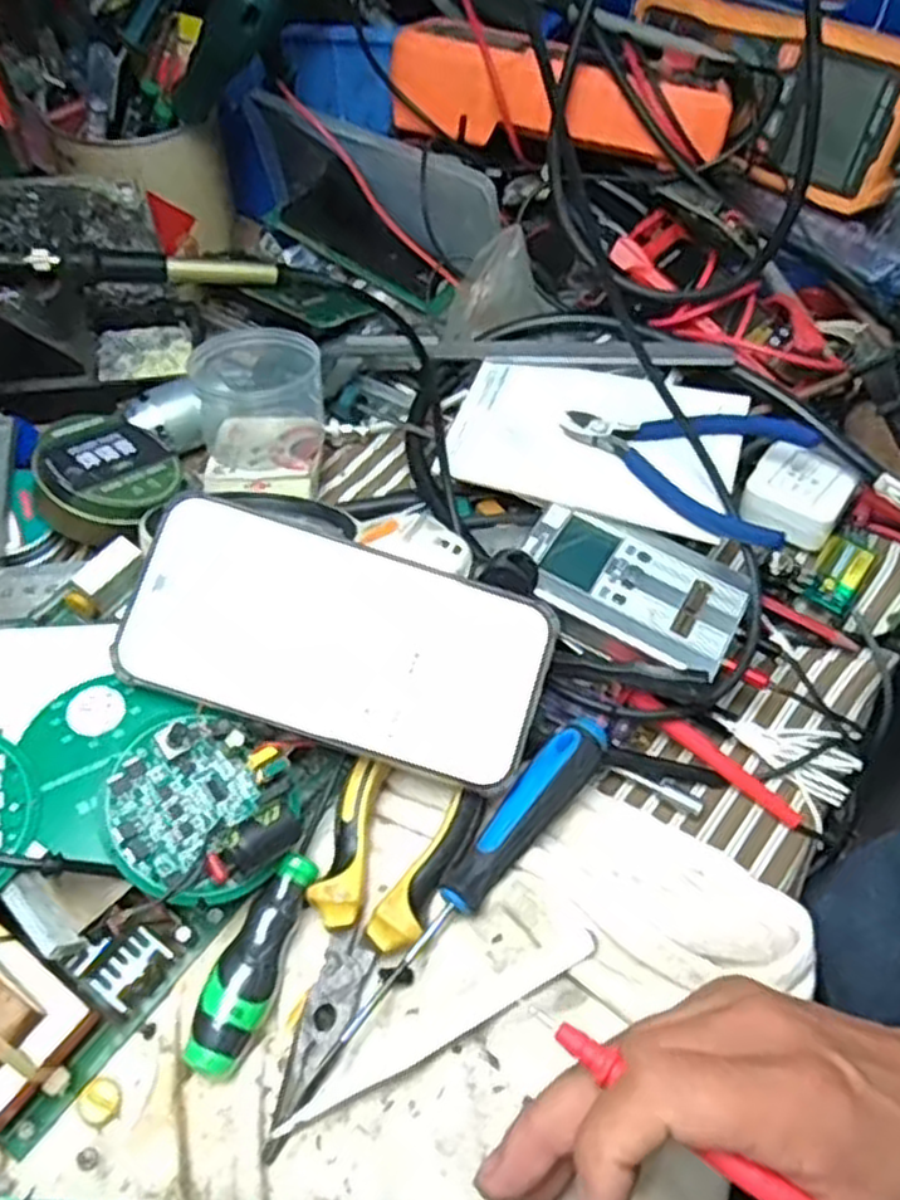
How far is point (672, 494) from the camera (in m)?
0.444
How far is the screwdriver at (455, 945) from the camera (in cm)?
34.8
